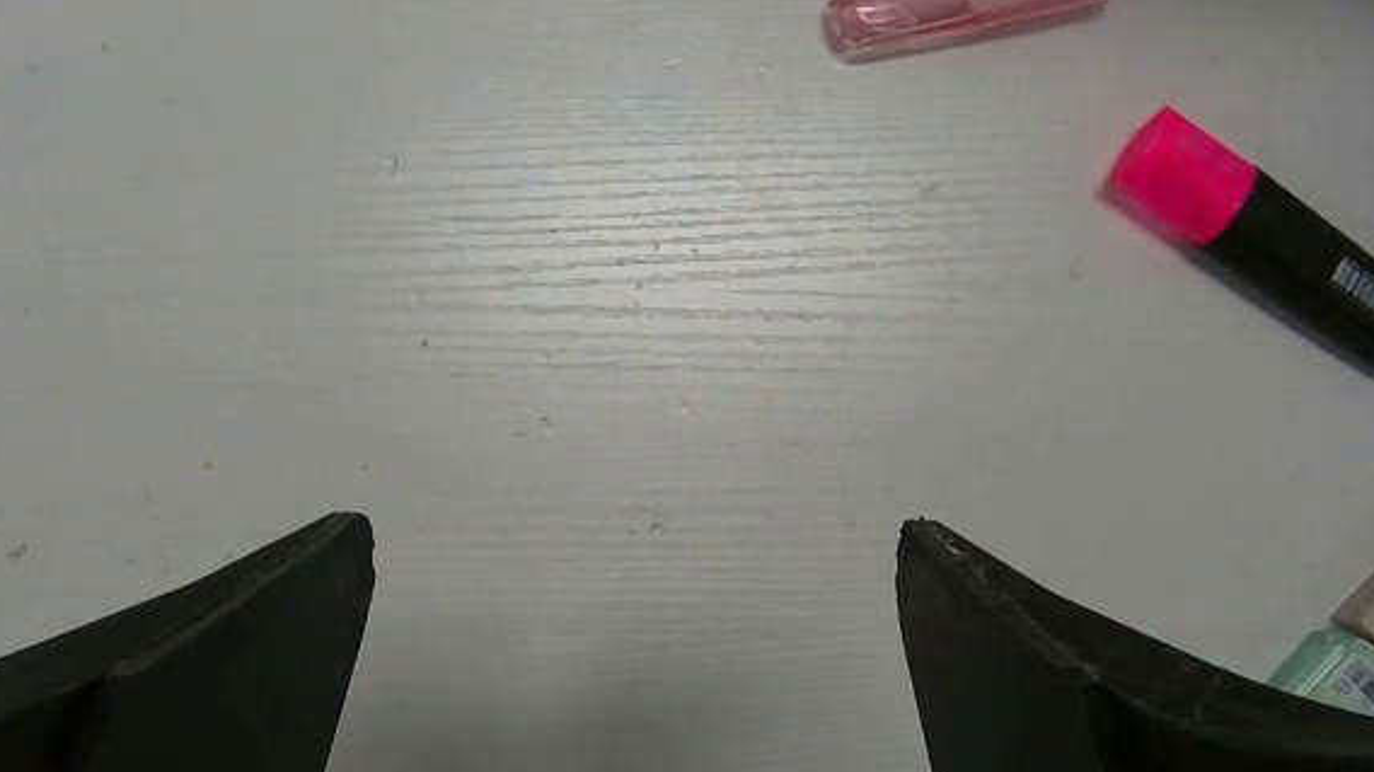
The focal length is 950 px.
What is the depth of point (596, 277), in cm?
26.5
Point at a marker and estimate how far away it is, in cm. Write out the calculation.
Pixel: (1174, 170)
Endpoints: (1252, 284), (1306, 207)
Apparent span = √((1306 − 1252)² + (284 − 207)²) = 94 px
True span ≈ 2.5 cm
Distance = focal length × true span ÷ apparent span = 950 × 2.5 ÷ 94 = 25.3 cm
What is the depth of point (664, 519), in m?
0.265
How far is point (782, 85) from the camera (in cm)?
27.1
